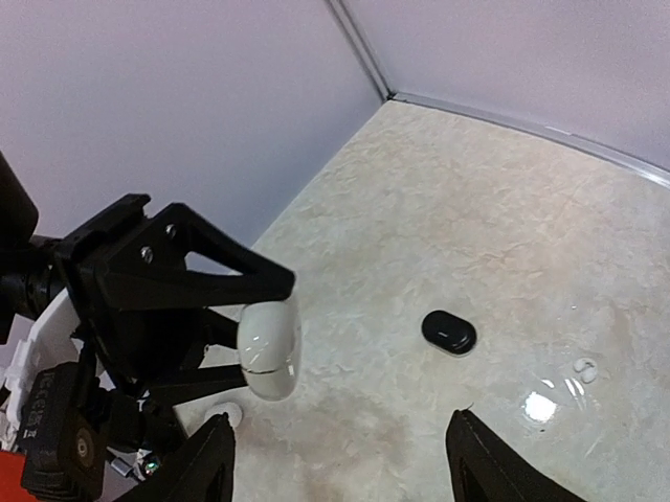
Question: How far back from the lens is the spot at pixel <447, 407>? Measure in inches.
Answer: 13.6 inches.

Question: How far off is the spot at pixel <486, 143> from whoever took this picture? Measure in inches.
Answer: 20.0 inches.

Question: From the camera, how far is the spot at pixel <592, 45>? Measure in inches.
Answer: 12.1 inches.

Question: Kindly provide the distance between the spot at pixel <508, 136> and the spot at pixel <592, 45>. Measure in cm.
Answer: 20.5 centimeters.

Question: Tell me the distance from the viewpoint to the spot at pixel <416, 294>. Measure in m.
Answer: 0.439 meters.

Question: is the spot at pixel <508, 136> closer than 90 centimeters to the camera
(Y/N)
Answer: Y.

